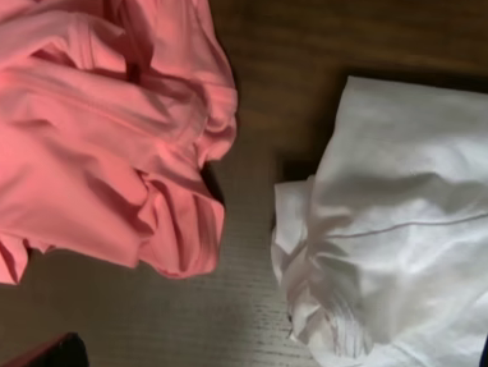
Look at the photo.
(1) If a printed copy of the photo were rotated by 180 degrees once, where would the pink shirt near (40, 140) be, left or right?
Solution: Right.
(2) If I push the pink shirt near (40, 140) from its right side, will it move toward the centre or away from the centre of the photo?
Solution: Away from the centre.
